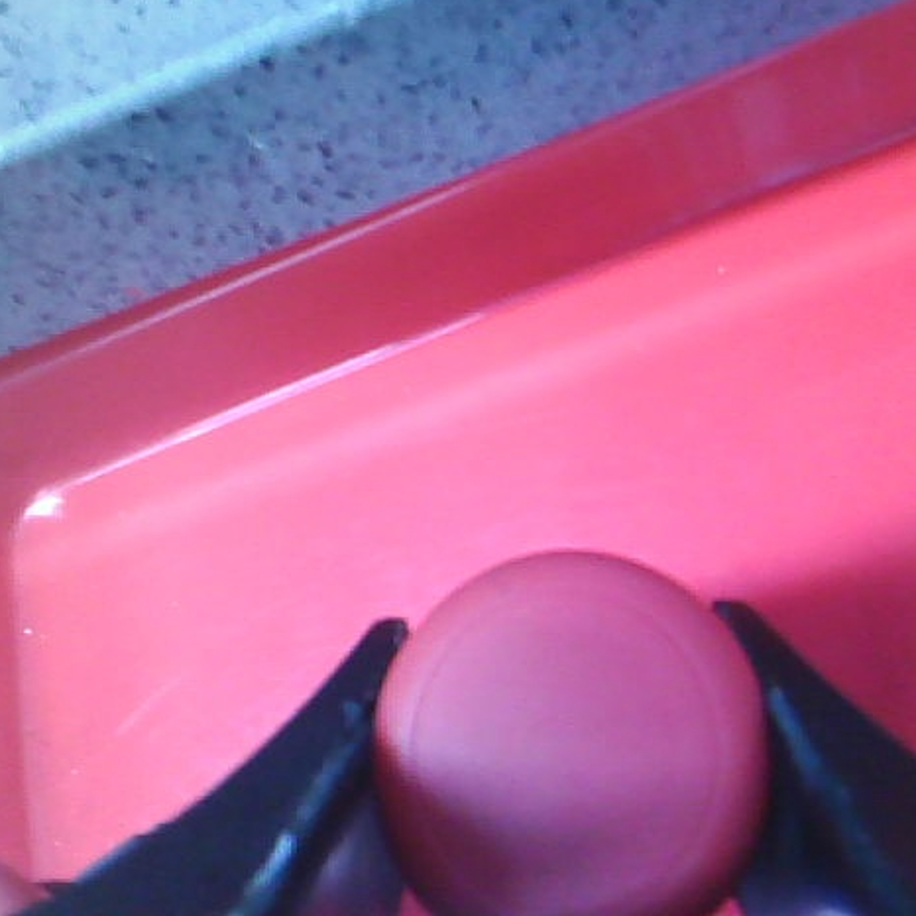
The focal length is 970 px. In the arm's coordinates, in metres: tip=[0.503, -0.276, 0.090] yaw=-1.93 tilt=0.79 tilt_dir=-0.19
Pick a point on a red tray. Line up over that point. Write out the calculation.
Red tray: pixel (875, 403)
Spot straight below the gripper: (577, 687)
Error right in the image ≈ 0.050 m
Error up in the image ≈ 0.060 m
Image right, in the arm's axes = (cos(yaw), sin(yaw)) = (cos(-1.93), sin(-1.93)) = (-0.352, -0.936)
Image up, in the arm's axes = (-sin(yaw), cos(yaw)) = (0.936, -0.352)
Move = error right * image right + error up * image up = 0.050 * (-0.352, -0.936) + 0.060 * (0.936, -0.352) = (0.039, -0.068) m
Target = tip + move = (0.503, -0.276) + (0.039, -0.068) = (0.542, -0.344) m
Distance to move = sqrt(0.039^2 + (-0.068)^2) = 0.078 m
Lined up already (within 0.02 m)? 0.078 >= 0.02, so no
